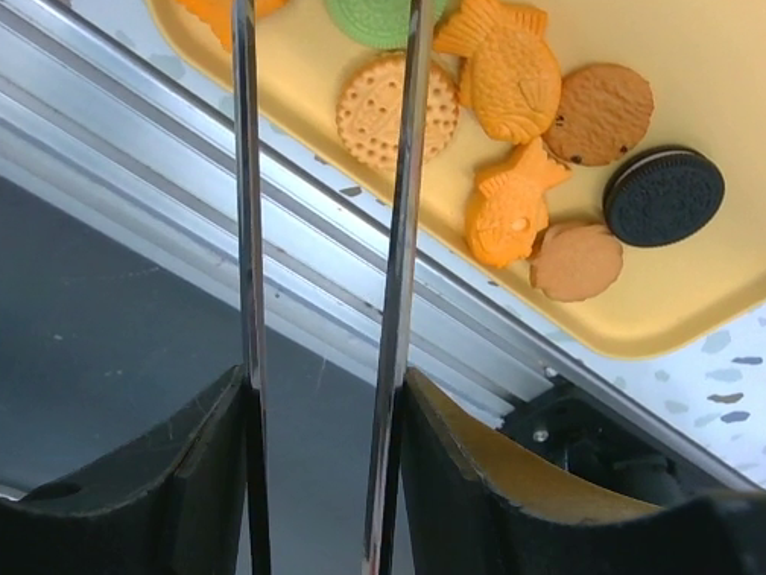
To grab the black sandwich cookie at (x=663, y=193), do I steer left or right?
Hmm, right.
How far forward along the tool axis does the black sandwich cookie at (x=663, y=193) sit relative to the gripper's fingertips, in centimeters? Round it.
11 cm or so.
